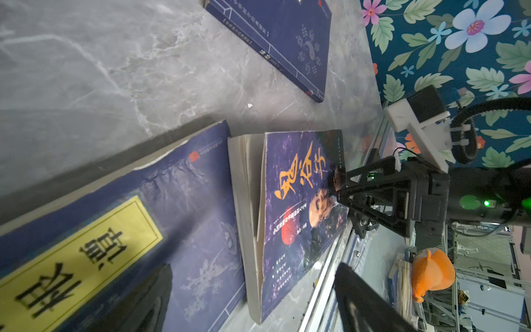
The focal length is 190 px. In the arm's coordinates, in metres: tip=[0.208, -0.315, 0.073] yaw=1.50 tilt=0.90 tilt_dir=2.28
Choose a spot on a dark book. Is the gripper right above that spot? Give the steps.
Dark book: at (288, 167)
Where the gripper would land: (203, 250)
Error right in the image ≈ 0.061 m
Error up in the image ≈ 0.058 m
Image right, in the arm's axes = (cos(yaw), sin(yaw)) = (cos(1.50), sin(1.50)) = (0.071, 0.997)
Image up, in the arm's axes = (-sin(yaw), cos(yaw)) = (-0.997, 0.071)
Move = error right * image right + error up * image up = 0.061 * (0.071, 0.997) + 0.058 * (-0.997, 0.071) = (-0.053, 0.065) m
Goal = tip + move = (0.208, -0.315) + (-0.053, 0.065) = (0.155, -0.250) m
Distance to move = sqrt((-0.053)^2 + 0.065^2) = 0.084 m
Lined up (within 0.02 m)? 0.084 >= 0.02, so no
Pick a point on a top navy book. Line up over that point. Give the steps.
Top navy book: at (284, 28)
Where the gripper would land: (203, 250)
Error right in the image ≈ 0.086 m
Error up in the image ≈ 0.209 m
Image right, in the arm's axes = (cos(yaw), sin(yaw)) = (cos(1.50), sin(1.50)) = (0.071, 0.997)
Image up, in the arm's axes = (-sin(yaw), cos(yaw)) = (-0.997, 0.071)
Move = error right * image right + error up * image up = 0.086 * (0.071, 0.997) + 0.209 * (-0.997, 0.071) = (-0.202, 0.101) m
Goal = tip + move = (0.208, -0.315) + (-0.202, 0.101) = (0.006, -0.214) m
Distance to move = sqrt((-0.202)^2 + 0.101^2) = 0.226 m
Lined up to begin with (within 0.02 m)? 0.226 >= 0.02, so no
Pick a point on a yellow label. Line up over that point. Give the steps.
Yellow label: at (48, 288)
Where the gripper would land: (203, 250)
Error right in the image ≈ -0.074 m
Error up in the image ≈ 0.003 m
Image right, in the arm's axes = (cos(yaw), sin(yaw)) = (cos(1.50), sin(1.50)) = (0.071, 0.997)
Image up, in the arm's axes = (-sin(yaw), cos(yaw)) = (-0.997, 0.071)
Move = error right * image right + error up * image up = -0.074 * (0.071, 0.997) + 0.003 * (-0.997, 0.071) = (-0.008, -0.074) m
Goal = tip + move = (0.208, -0.315) + (-0.008, -0.074) = (0.200, -0.389) m
Distance to move = sqrt((-0.008)^2 + (-0.074)^2) = 0.074 m
Lined up to begin with (within 0.02 m)? 0.074 >= 0.02, so no
